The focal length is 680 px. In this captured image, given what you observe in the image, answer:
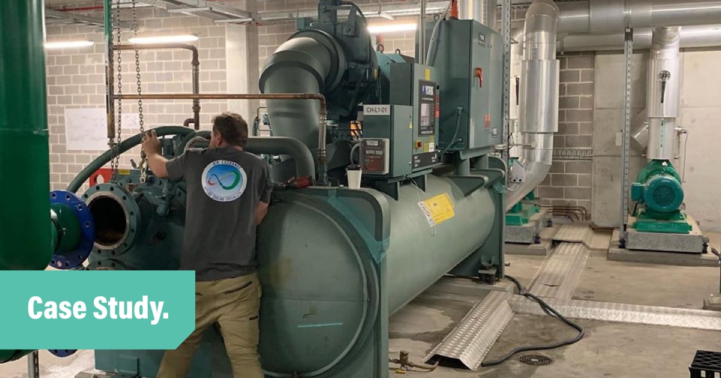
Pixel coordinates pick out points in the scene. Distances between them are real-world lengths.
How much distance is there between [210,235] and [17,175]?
79 cm

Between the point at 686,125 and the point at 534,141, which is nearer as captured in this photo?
the point at 534,141

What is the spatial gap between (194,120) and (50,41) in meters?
7.80

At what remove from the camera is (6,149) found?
6.66 feet

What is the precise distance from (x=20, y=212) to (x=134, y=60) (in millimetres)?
8160

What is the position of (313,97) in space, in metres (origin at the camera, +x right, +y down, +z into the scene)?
(-0.19, -0.37, 2.75)

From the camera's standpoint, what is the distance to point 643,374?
11.0 feet

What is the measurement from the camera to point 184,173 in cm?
272

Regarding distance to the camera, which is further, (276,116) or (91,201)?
(276,116)

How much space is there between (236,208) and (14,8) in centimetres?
104

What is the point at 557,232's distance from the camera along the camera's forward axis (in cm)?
720

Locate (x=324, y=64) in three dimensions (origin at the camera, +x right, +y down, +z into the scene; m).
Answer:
(-0.19, -0.65, 3.54)

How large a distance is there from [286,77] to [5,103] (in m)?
1.50

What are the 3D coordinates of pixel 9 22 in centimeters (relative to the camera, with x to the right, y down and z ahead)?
(-104, -49, 201)

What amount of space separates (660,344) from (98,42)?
8887 mm

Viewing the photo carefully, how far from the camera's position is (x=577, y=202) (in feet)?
26.5

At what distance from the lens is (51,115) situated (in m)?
10.3

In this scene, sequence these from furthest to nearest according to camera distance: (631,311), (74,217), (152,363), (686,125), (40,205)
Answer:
(686,125)
(631,311)
(152,363)
(74,217)
(40,205)

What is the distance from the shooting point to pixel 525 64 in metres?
6.34

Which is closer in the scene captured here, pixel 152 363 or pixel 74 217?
pixel 74 217

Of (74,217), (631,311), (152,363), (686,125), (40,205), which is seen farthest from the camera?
(686,125)

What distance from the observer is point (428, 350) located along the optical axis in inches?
147

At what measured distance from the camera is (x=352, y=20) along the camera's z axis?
12.3ft
